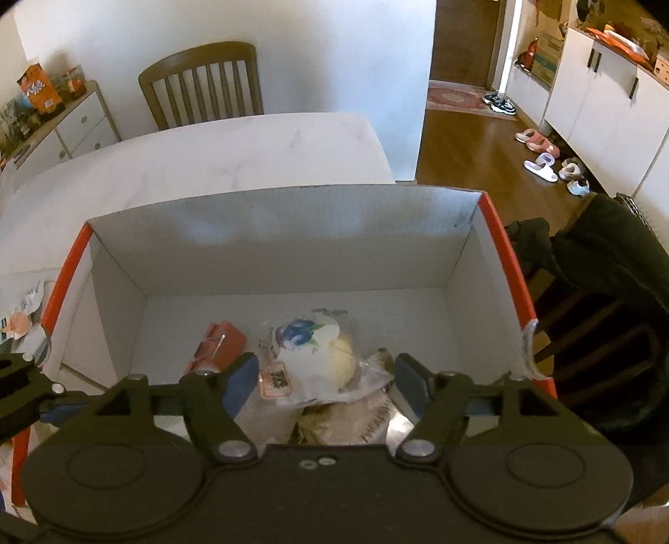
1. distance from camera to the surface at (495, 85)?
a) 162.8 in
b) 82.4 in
b
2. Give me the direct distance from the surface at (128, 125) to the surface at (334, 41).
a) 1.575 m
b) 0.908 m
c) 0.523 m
b
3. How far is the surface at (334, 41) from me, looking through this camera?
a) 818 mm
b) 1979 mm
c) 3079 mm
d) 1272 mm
a
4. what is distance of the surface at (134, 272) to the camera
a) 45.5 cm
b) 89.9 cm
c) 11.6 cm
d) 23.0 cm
d
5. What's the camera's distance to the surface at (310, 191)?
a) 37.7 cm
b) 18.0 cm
b
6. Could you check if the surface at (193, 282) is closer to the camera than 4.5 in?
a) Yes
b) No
b
